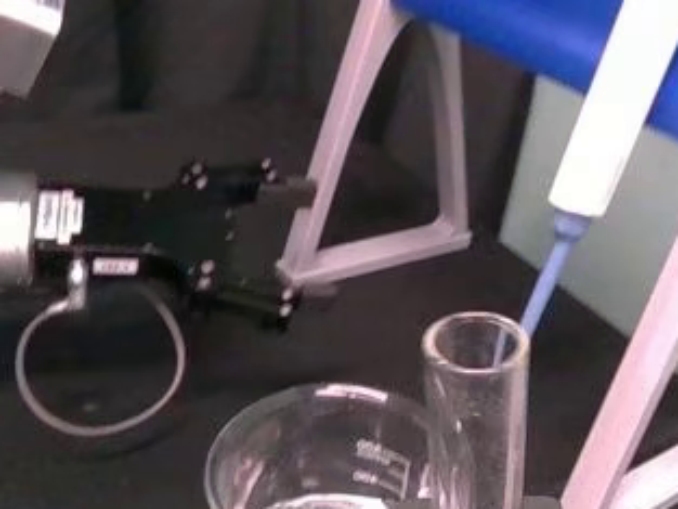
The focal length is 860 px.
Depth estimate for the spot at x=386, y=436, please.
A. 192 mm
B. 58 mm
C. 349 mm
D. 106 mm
C
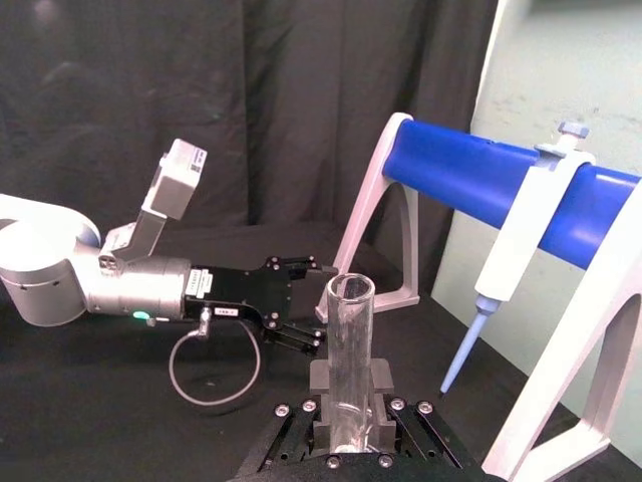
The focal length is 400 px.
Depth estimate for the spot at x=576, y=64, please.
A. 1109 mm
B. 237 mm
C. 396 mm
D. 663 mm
D
